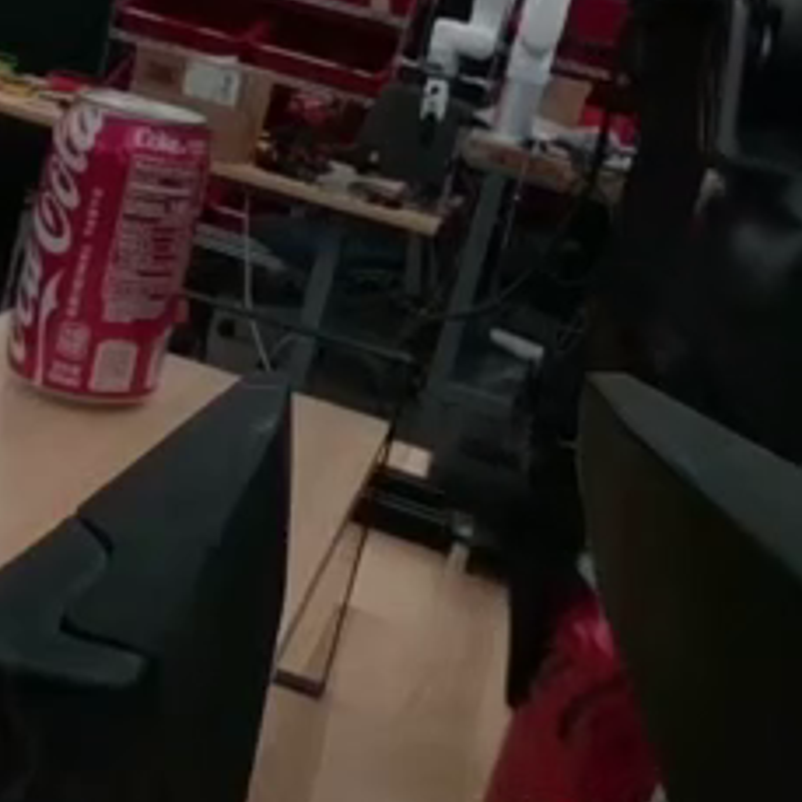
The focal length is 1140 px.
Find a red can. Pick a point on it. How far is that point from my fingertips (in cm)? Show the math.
Where the fingertips would meet: at (445, 432), depth ≈ 11.0 cm
Red can: at (127, 166), depth ≈ 45.4 cm
Ahead = object depth − fingertip depth = 45.4 − 11.0 = 34.4 cm
Right of the fingertips ≈ -9.5 cm
Down from the fingertips ≈ -4.6 cm
Straight-line distance = √(ahead² + right² + down²) = √(34.4² + (-9.5)² + (-4.6)²) = 36.0 cm
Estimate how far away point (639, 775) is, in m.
0.397
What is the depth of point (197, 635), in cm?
6.5
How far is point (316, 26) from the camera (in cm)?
351.1
